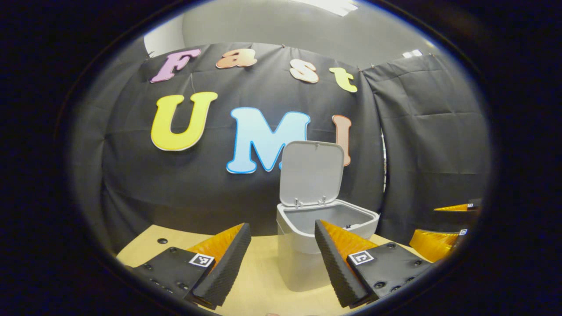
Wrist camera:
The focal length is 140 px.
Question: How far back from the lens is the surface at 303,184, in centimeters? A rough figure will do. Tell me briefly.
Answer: In camera coordinates, the surface at 303,184 has a depth of 41 cm.

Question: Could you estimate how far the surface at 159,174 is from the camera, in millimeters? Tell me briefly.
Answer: In camera coordinates, the surface at 159,174 has a depth of 459 mm.

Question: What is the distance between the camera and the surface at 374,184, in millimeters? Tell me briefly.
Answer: The surface at 374,184 sits 871 mm from the camera.

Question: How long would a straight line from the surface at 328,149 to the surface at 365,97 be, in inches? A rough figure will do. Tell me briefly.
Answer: The distance of the surface at 328,149 from the surface at 365,97 is about 38 in.

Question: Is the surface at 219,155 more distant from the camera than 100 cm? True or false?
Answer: false

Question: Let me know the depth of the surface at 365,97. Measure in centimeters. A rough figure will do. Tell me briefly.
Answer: Relative to the camera, the surface at 365,97 sits at a depth of 93 cm.

